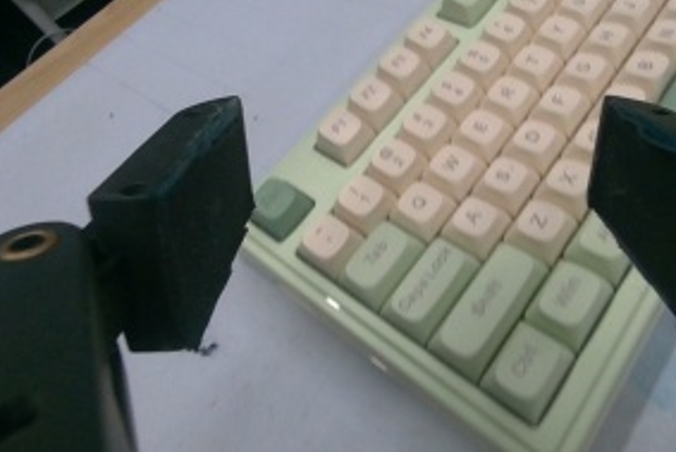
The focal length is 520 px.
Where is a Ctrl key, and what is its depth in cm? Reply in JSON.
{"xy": [521, 379], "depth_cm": 13.9}
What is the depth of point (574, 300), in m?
0.15
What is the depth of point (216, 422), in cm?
18.4
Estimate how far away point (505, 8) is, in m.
0.22
